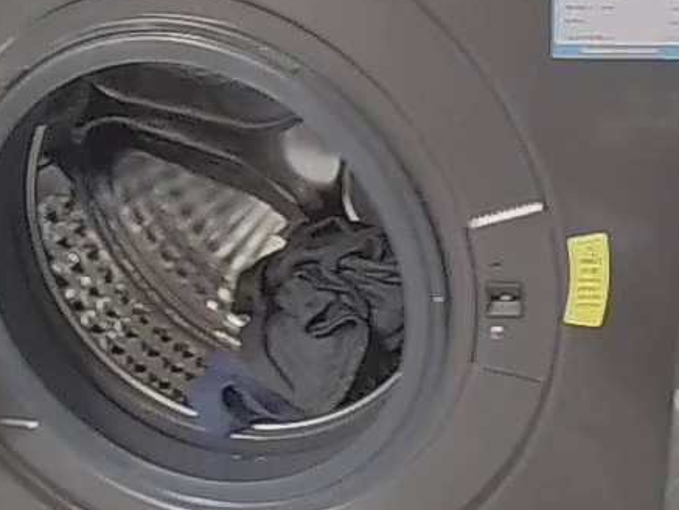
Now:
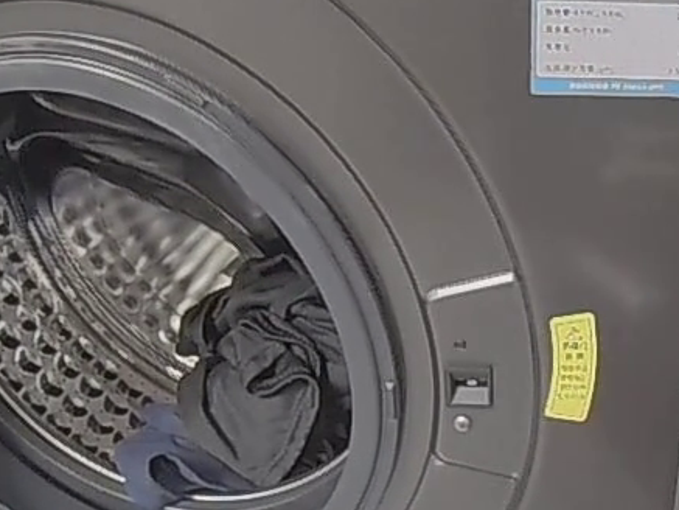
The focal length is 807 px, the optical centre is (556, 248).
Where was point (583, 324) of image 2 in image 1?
[597, 242]
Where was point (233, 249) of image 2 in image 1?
[281, 218]
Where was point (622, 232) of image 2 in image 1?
[625, 183]
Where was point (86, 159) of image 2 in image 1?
[146, 142]
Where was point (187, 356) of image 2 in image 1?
[237, 317]
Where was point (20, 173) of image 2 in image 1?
[84, 156]
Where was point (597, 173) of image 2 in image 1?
[606, 120]
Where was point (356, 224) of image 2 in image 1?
[414, 166]
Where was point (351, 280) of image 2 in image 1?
[410, 212]
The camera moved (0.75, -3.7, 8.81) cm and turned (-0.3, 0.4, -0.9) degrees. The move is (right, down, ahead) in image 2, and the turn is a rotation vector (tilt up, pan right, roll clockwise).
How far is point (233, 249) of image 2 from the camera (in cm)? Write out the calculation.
Match in image 1: (281, 218)
Lens distortion: too large to triangulate
Depth by eye ≈ 65.4 cm
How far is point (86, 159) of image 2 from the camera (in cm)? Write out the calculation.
Match in image 1: (146, 142)
Lens distortion: too large to triangulate
Depth by eye ≈ 64.5 cm
